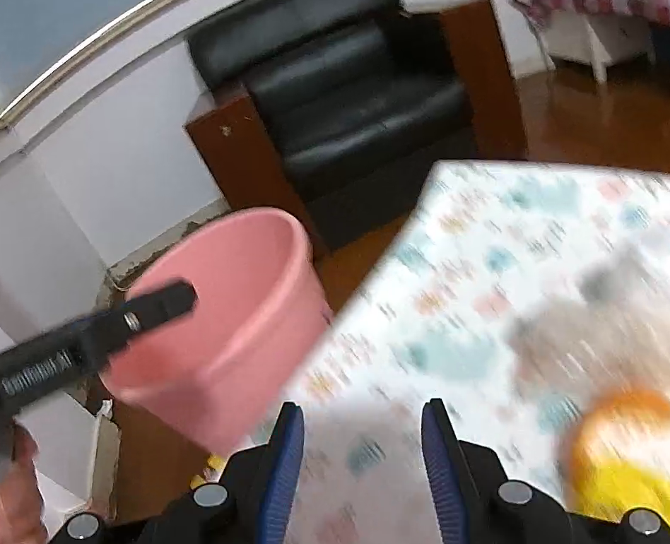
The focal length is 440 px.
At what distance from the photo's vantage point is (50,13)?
1.24 meters

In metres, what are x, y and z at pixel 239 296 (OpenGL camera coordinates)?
(-0.109, -0.027, -0.494)

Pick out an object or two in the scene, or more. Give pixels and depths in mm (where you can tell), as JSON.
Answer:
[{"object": "bucket", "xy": [227, 334]}, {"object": "wad", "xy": [602, 313], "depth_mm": 184}]

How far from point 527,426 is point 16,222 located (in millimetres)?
1767

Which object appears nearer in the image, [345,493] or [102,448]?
[345,493]

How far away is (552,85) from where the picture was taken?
1.69 m

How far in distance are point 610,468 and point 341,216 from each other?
3.693 feet

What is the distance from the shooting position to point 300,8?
1385 millimetres

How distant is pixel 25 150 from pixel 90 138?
0.33 meters

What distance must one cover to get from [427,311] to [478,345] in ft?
0.16

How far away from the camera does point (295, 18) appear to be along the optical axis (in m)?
1.39

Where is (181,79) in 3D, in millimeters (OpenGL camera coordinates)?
(-630, 787, -1576)

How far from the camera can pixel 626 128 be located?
1210 mm

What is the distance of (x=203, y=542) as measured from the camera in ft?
0.21

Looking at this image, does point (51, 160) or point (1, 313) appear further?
point (51, 160)

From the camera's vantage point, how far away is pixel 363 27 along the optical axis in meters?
1.41

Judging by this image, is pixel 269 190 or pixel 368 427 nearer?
pixel 368 427

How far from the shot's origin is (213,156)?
1066 millimetres
